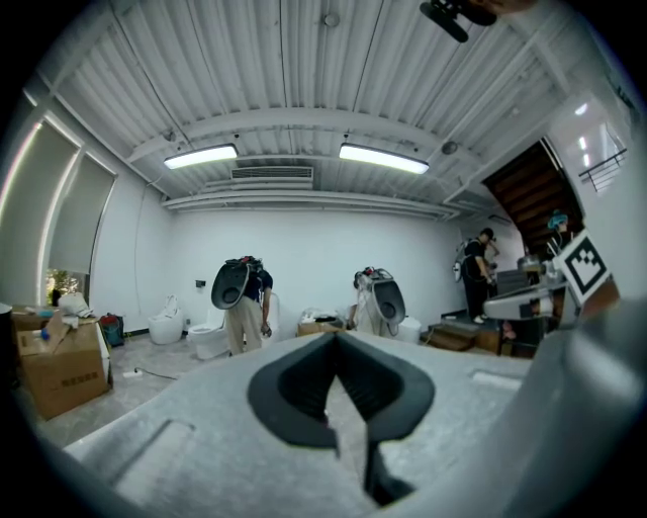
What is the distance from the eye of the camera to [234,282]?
121.8 centimetres

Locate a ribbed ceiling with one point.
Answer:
(302, 72)

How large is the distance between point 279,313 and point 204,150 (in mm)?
2356

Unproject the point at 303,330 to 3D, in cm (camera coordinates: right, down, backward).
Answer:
(-29.0, 80.5, -155.9)

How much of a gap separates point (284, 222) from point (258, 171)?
3.100ft

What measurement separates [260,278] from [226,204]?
191.2cm

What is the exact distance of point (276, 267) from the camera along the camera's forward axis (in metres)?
2.403

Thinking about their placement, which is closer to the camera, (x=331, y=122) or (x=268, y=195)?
(x=331, y=122)

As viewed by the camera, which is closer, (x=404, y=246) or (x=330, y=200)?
(x=330, y=200)

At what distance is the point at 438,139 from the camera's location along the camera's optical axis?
4.383 ft

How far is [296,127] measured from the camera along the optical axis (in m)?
1.404

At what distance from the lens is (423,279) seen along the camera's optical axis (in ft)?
8.829

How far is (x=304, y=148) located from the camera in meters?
1.729

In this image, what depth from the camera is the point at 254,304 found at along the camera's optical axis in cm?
132.6

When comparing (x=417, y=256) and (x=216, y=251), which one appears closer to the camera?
(x=216, y=251)

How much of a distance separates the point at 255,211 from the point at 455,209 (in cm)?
393.5

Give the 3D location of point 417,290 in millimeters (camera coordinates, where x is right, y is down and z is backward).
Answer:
(1641, 645, -2630)

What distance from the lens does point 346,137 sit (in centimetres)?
154.4
